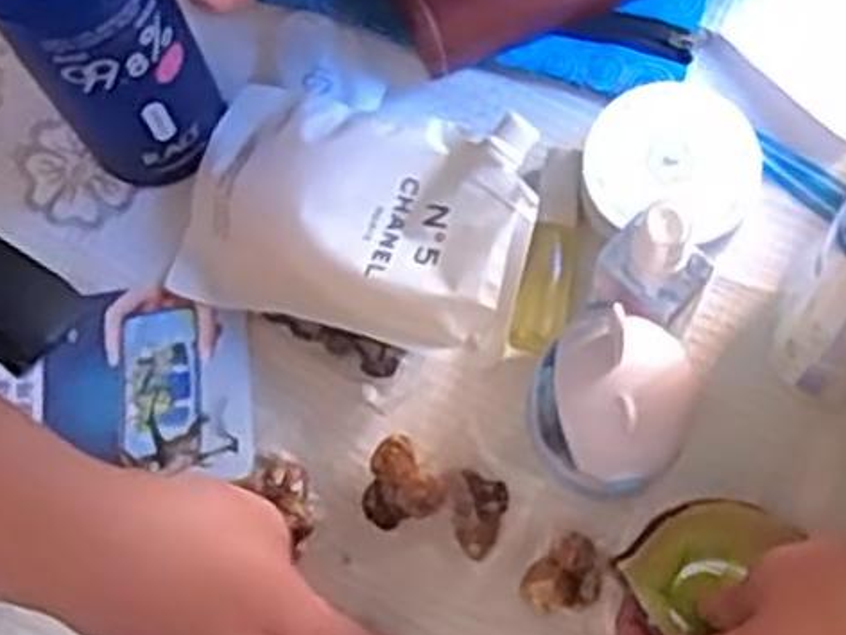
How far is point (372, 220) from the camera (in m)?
0.524
